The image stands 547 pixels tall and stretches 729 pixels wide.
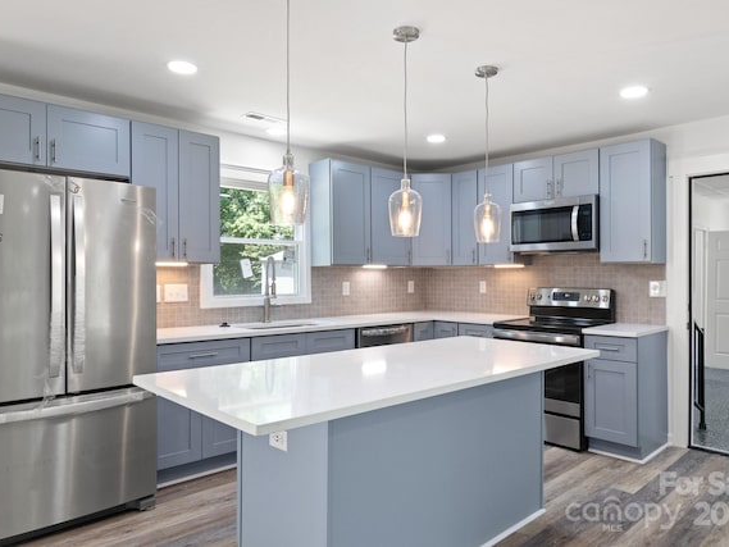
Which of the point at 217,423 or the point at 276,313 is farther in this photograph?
the point at 276,313

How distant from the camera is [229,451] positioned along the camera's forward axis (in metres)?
3.52

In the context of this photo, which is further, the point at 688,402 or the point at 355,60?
the point at 688,402

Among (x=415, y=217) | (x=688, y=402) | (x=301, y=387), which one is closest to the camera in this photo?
(x=301, y=387)

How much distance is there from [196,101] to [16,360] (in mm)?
1834

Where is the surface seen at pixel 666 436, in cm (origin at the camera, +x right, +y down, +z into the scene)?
(225, 121, 390)

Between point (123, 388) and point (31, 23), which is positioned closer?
point (31, 23)

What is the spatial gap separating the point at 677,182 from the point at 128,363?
3.87m

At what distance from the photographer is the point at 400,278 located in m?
5.43

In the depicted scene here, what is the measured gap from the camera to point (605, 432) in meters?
3.70

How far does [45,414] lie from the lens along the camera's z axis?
8.58 feet

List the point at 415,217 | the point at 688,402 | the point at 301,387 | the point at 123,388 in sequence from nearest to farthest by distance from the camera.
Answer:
1. the point at 301,387
2. the point at 415,217
3. the point at 123,388
4. the point at 688,402

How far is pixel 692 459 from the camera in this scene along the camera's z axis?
361 cm

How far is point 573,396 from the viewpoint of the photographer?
3862mm

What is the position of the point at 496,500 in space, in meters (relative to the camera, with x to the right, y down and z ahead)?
(0.60, 1.04, 2.42)

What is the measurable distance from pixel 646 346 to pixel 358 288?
2.48 metres

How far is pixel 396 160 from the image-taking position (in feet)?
17.2

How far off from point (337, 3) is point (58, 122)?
1760 mm

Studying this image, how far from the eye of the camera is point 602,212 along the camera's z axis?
3974mm

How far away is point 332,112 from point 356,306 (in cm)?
198

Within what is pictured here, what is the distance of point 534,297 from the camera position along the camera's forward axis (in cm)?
461

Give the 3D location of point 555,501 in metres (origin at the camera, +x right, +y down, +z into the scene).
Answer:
(1.08, 1.29, 2.98)

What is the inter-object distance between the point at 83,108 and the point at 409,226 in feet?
7.87
